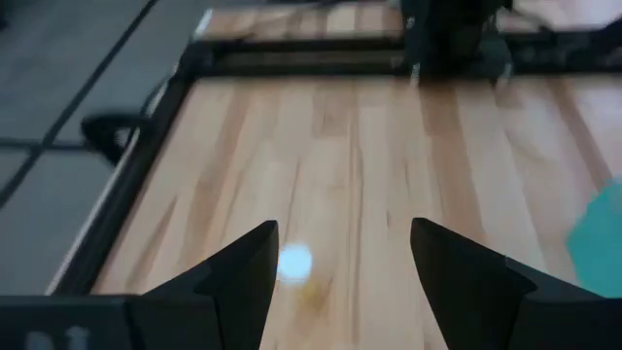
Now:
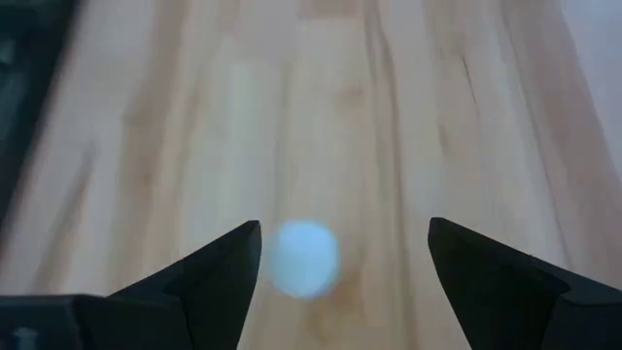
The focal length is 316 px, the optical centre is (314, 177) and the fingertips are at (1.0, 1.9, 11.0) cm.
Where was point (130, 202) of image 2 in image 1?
[194, 236]
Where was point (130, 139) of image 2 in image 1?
[198, 198]
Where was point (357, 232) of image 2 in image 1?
[330, 260]
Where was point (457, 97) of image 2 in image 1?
[399, 196]
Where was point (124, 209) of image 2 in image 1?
[190, 240]
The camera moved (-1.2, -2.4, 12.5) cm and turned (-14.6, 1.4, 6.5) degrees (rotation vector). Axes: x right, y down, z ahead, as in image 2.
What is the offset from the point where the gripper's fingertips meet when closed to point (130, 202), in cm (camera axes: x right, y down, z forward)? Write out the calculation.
Same point in image 1: (194, 236)
Lens distortion: small
With the camera's turn undone = (194, 236) rotated by (14.6, -1.4, -6.5) degrees = (190, 169)
Parallax in x = 190 − 130 = 60 px
Pixels from centre = 190 − 314 = -124 px
Depth = (focal length × move right − pixels from centre × move ahead) / parallax = (316 × (-1.2) − (-124) × 12.5) / 60 = (-379.2 − (-1550)) / 60 = 1170.8 / 60 = 19.5 cm
Right of the camera = (x − centre x) × depth / focal length = (130 − 314) × 19.5 / 316 = -11.4 cm
Down from the camera = (y − centre y) × depth / focal length = (202 − 177) × 19.5 / 316 = 1.5 cm
Offset = (right, down, depth) − fingertips = (-11.4, 1.5, 19.5) − (1.0, 1.9, 11.0) = (-12.4, -0.4, 8.5) cm
Between the fingers? no
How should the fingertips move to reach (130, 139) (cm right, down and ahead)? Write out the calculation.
Same point in image 1: (198, 198)
Lens distortion: small
With the camera's turn undone = (198, 198) rotated by (14.6, -1.4, -6.5) degrees = (186, 131)
Parallax in x = 186 − 130 = 56 px
Pixels from centre = 186 − 314 = -128 px
Depth = (focal length × move right − pixels from centre × move ahead) / parallax = (316 × (-1.2) − (-128) × 12.5) / 56 = (-379.2 − (-1600)) / 56 = 1220.8 / 56 = 21.8 cm
Right of the camera = (x − centre x) × depth / focal length = (130 − 314) × 21.8 / 316 = -12.7 cm
Down from the camera = (y − centre y) × depth / focal length = (139 − 177) × 21.8 / 316 = -2.6 cm
Offset = (right, down, depth) − fingertips = (-12.7, -2.6, 21.8) − (1.0, 1.9, 11.0) = (-13.7, -4.5, 10.8) cm
Between the fingers? no
